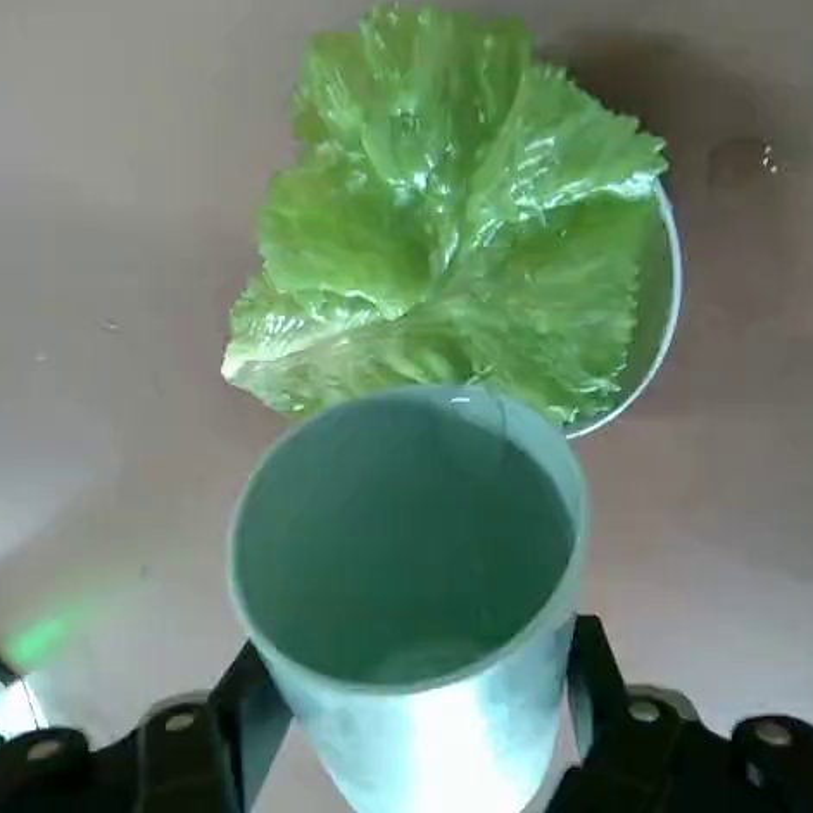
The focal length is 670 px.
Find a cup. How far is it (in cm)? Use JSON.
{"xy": [406, 546], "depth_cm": 17.0}
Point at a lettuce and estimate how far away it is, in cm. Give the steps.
Pixel: (460, 230)
Opposite edges: (274, 181), (635, 285)
Size in pixels = √((635 - 274)² + (285 - 181)²) = 376 px
Real size ≈ 10.9 cm
Depth = focal length × real size / size in pixels = 670 × 10.9 / 376 = 19.4 cm
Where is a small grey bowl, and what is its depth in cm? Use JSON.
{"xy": [660, 311], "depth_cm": 18.4}
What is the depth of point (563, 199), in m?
0.174
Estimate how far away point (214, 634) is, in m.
0.485
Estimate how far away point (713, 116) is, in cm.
19.8
